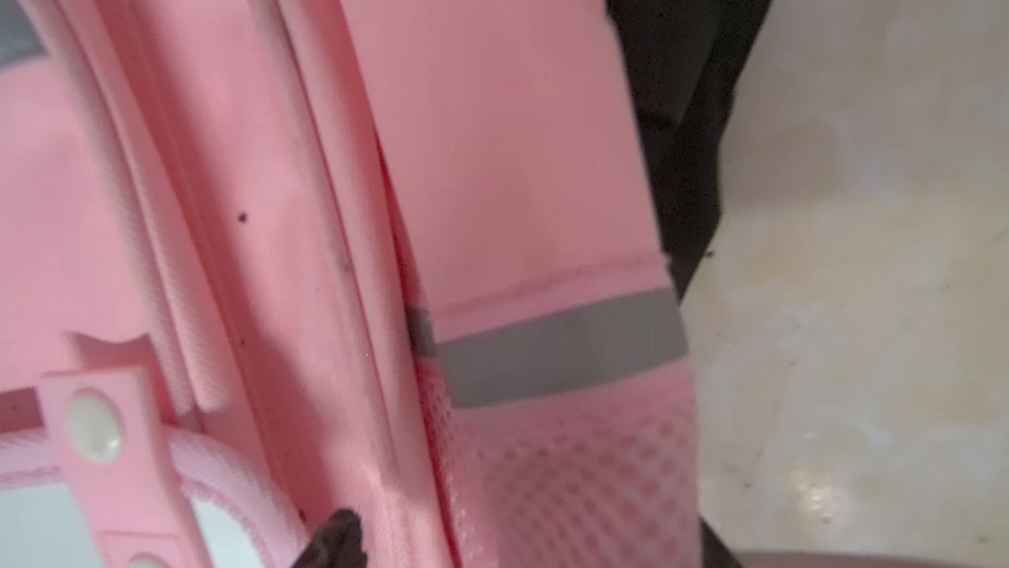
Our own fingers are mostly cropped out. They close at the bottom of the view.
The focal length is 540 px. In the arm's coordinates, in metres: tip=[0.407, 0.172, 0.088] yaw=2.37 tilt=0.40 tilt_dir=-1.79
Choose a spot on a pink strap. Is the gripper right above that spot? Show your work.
Pink strap: pixel (96, 407)
Spot straight below the gripper: (566, 378)
Gap right in the image ≈ -0.080 m
Gap up in the image ≈ 0.017 m (measured parallel to the ground, though from here the point appears below the landing spot)
Image right, in the arm's axes = (cos(yaw), sin(yaw)) = (cos(2.37), sin(2.37)) = (-0.717, 0.697)
Image up, in the arm's axes = (-sin(yaw), cos(yaw)) = (-0.697, -0.717)
Move = gap right · image right + gap up · image up = -0.080 · (-0.717, 0.697) + 0.017 · (-0.697, -0.717) = (0.046, -0.068) m
Goal = tip + move = (0.407, 0.172) + (0.046, -0.068) = (0.453, 0.104) m
Distance to move = √(0.046² + (-0.068)²) = 0.082 m
Lined up (within 0.02 m)? 0.082 ≥ 0.02, so no
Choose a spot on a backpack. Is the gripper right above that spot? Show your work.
Backpack: pixel (208, 227)
Spot straight below the gripper: (566, 378)
Gap right in the image ≈ -0.061 m
Gap up in the image ≈ 0.050 m
Image right, in the arm's axes = (cos(yaw), sin(yaw)) = (cos(2.37), sin(2.37)) = (-0.717, 0.697)
Image up, in the arm's axes = (-sin(yaw), cos(yaw)) = (-0.697, -0.717)
Move = gap right · image right + gap up · image up = -0.061 · (-0.717, 0.697) + 0.050 · (-0.697, -0.717) = (0.009, -0.078) m
Goal = tip + move = (0.407, 0.172) + (0.009, -0.078) = (0.416, 0.094) m
Distance to move = √(0.009² + (-0.078)²) = 0.079 m
Lined up (within 0.02 m)? 0.079 ≥ 0.02, so no
